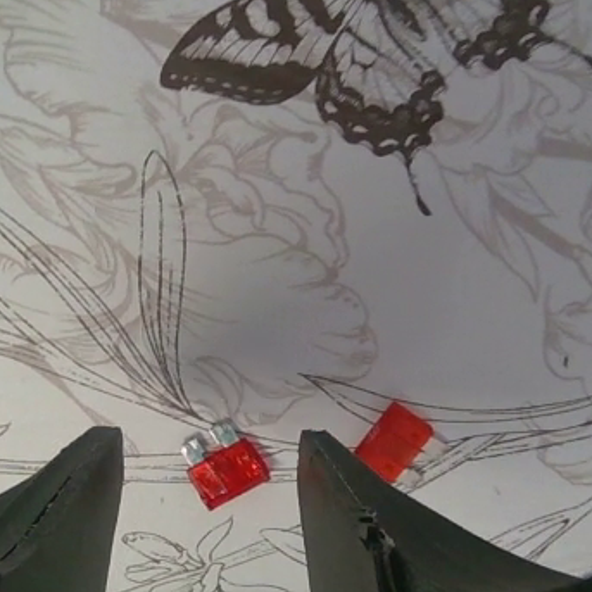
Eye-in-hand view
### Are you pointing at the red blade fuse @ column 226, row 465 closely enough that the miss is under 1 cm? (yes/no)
No

